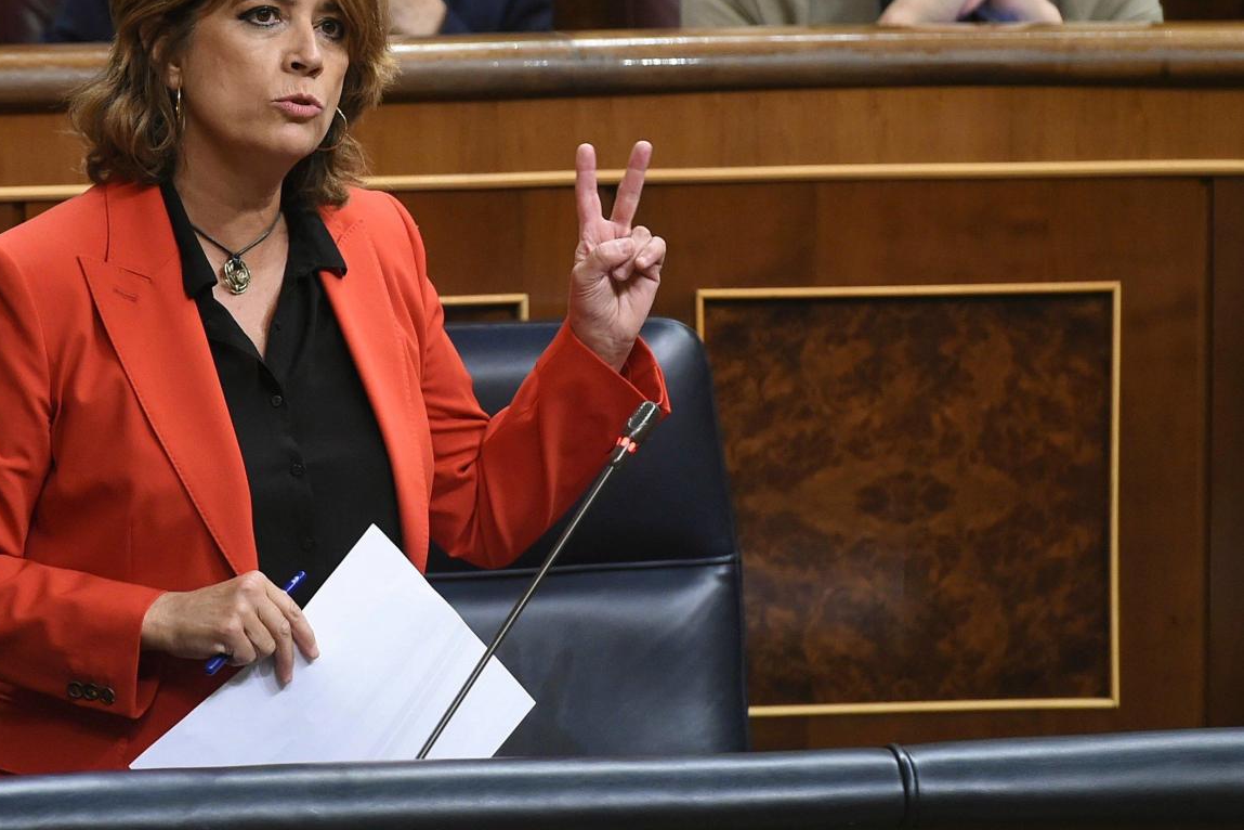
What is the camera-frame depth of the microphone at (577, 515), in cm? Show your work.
Edges: (655, 404), (416, 754)
Physical span across the line of sight ~ 33.5 cm
Span in pixels = sqrt((655 - 416)**2 + (754 - 404)**2) = 424 px
Focal length ~ 16550 px
Distance from the camera = focal length * physical span / span in pixels = 16550 * 33.5 / 424 = 1307.6 cm
